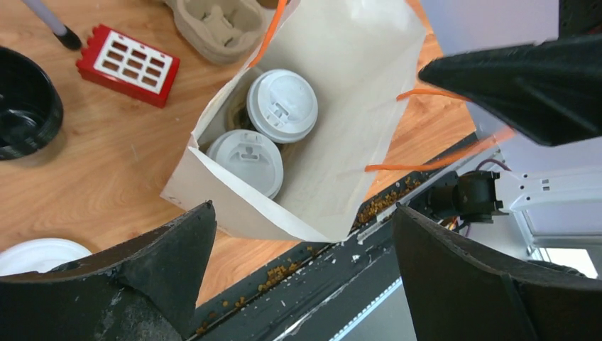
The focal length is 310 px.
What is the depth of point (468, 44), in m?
0.736
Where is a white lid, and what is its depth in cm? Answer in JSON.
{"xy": [281, 97], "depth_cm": 36.5}
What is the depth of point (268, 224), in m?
0.191
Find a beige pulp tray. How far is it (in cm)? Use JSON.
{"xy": [222, 25], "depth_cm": 44.1}
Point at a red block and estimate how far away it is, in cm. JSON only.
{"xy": [122, 64], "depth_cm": 36.6}
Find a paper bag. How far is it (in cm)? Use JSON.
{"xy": [348, 42], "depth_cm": 31.6}
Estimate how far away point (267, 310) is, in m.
0.429
